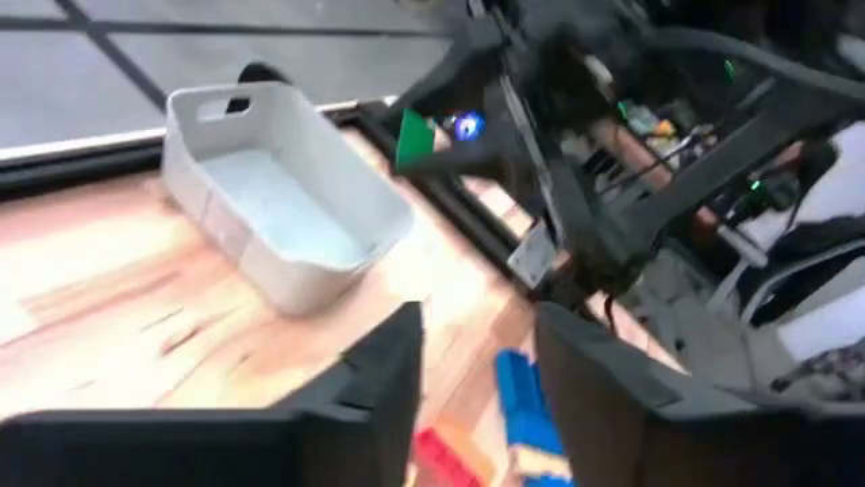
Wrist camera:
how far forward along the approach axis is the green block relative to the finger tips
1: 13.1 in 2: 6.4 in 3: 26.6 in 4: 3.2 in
2: 6.4 in
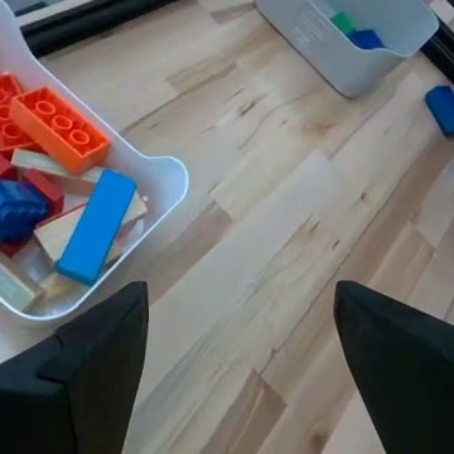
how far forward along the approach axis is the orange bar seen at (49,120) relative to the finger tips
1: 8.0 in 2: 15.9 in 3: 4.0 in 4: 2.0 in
1: 8.0 in
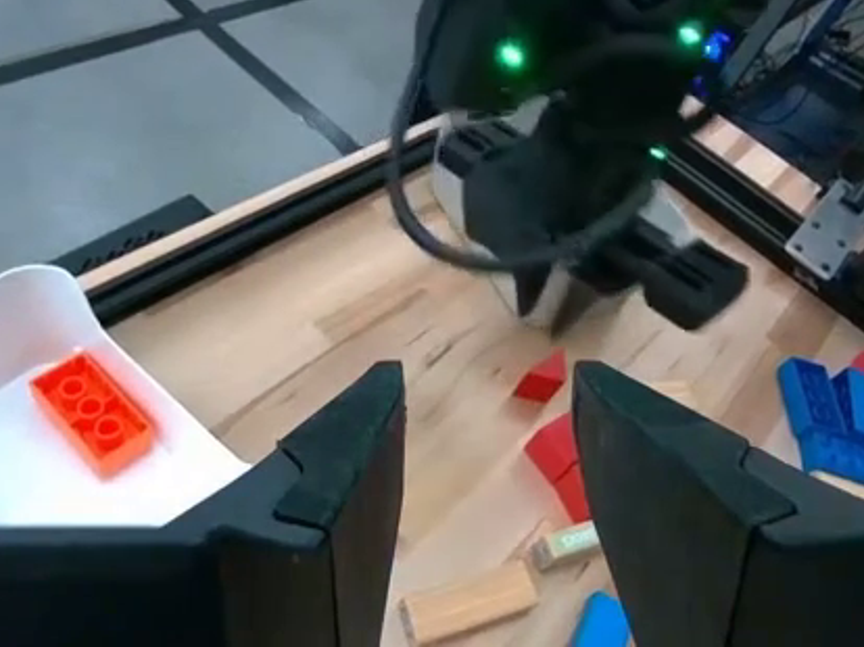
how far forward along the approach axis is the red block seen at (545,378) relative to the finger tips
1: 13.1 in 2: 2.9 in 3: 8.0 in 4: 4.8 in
1: 13.1 in
